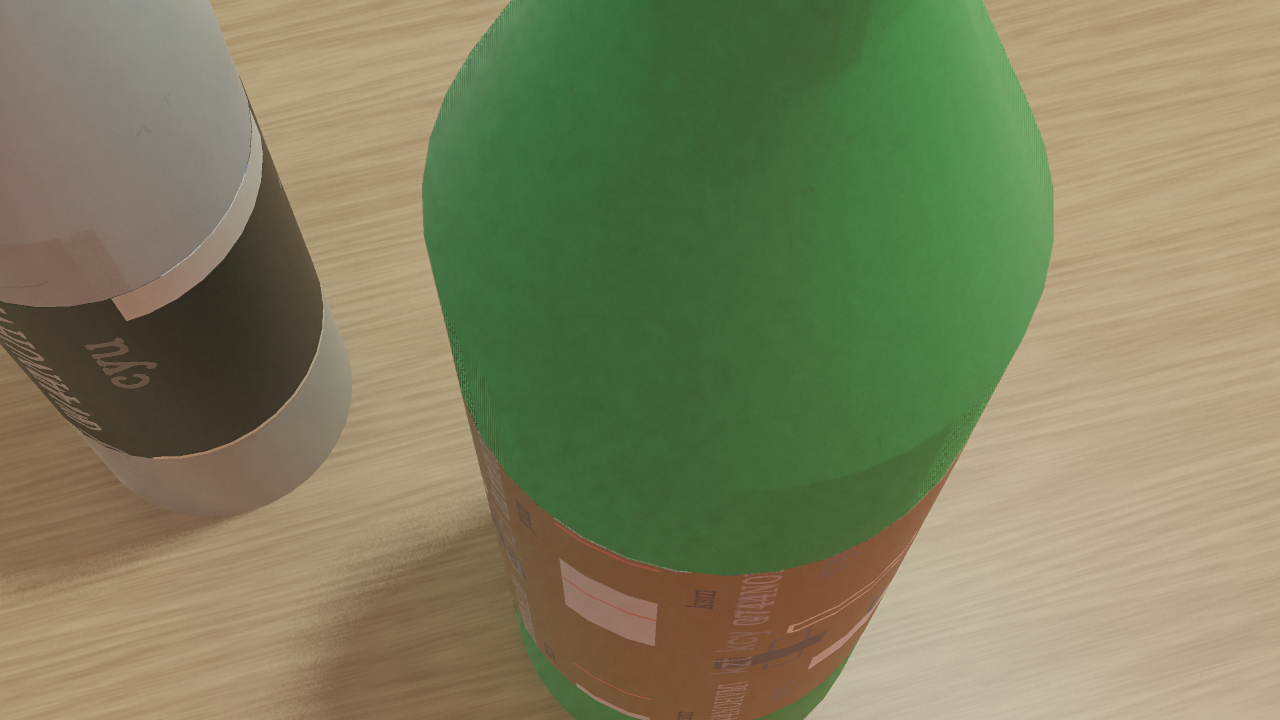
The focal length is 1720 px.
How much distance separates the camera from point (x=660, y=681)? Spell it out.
Twenty-nine centimetres

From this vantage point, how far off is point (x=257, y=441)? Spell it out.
Thirty-five centimetres

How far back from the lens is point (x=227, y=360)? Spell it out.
Thirty-two centimetres

